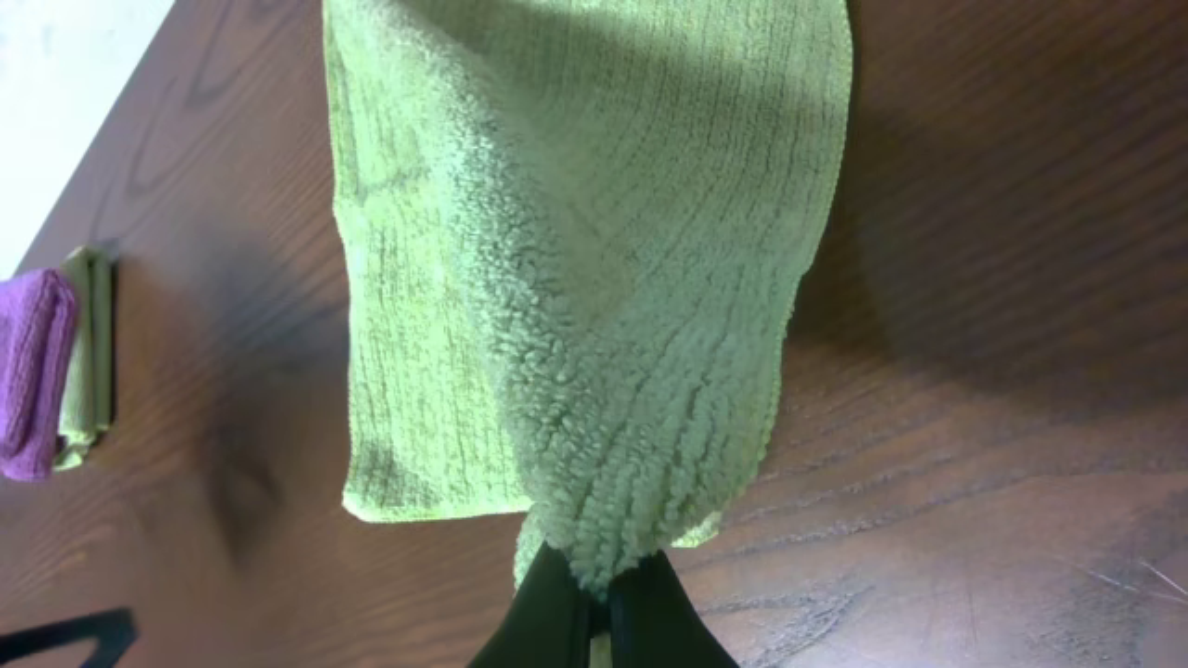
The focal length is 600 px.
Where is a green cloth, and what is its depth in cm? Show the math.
Location: (84, 418)
Edge pixels: (81, 460), (89, 248)
Span in pixels = √((89 − 81)² + (460 − 248)²) = 212 px
Actual span ≈ 16.9 cm
Distance = focal length × actual span / span in pixels = 600 × 16.9 / 212 = 47.8 cm
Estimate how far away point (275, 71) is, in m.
0.361
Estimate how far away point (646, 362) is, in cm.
10.9
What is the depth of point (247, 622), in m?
0.330
